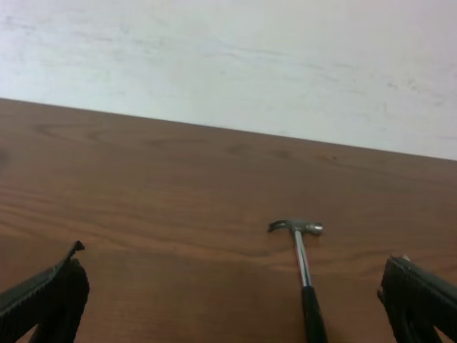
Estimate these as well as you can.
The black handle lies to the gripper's right.
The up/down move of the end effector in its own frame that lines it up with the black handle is 158 mm down.
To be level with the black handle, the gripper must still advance 117 mm.
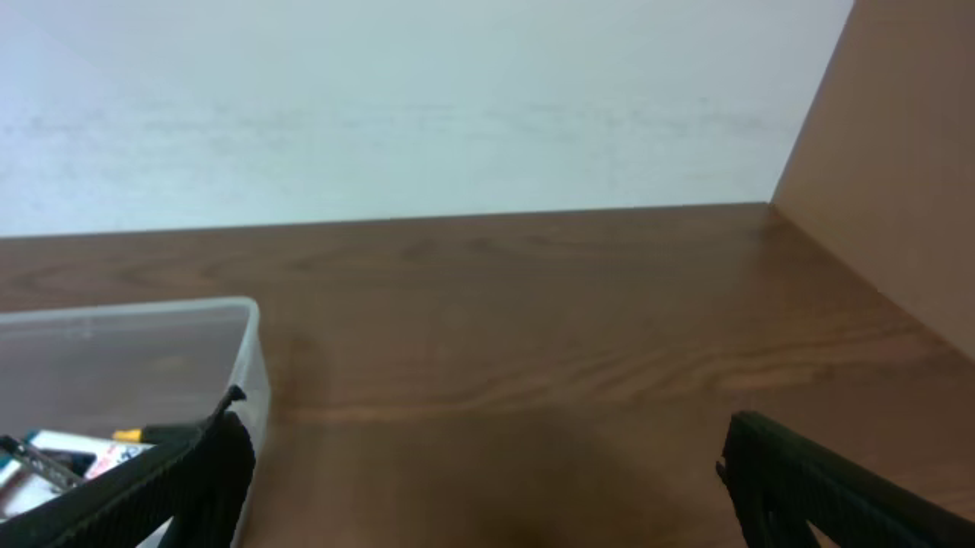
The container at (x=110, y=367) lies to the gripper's left.
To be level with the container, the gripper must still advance 258 mm.
